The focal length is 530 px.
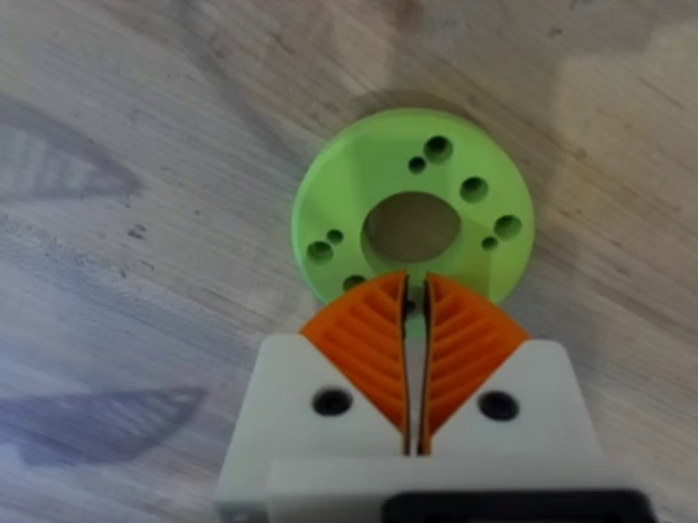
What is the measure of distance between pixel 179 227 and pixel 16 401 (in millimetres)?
129

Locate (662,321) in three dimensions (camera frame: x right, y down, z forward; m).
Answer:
(0.136, 0.026, 0.219)

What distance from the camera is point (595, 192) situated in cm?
19.6

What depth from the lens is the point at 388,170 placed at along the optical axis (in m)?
0.20

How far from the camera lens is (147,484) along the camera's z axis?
287 millimetres

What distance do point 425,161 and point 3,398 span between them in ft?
0.74

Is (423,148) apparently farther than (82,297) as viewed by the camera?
No

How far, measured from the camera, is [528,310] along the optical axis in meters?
0.22

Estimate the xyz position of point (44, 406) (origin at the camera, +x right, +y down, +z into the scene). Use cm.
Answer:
(-14.3, 6.8, 26.6)

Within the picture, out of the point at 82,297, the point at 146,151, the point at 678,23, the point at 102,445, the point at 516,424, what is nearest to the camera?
the point at 516,424

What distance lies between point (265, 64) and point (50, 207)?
103 mm

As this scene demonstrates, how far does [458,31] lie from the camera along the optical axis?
0.573 ft

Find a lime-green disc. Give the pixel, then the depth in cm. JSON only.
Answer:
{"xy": [349, 189], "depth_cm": 19.9}

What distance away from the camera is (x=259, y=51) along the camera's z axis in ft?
0.60

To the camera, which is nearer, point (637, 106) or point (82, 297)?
point (637, 106)

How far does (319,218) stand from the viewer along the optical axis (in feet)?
0.67

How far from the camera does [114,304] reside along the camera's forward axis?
23.6cm

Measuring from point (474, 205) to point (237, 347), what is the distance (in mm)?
122
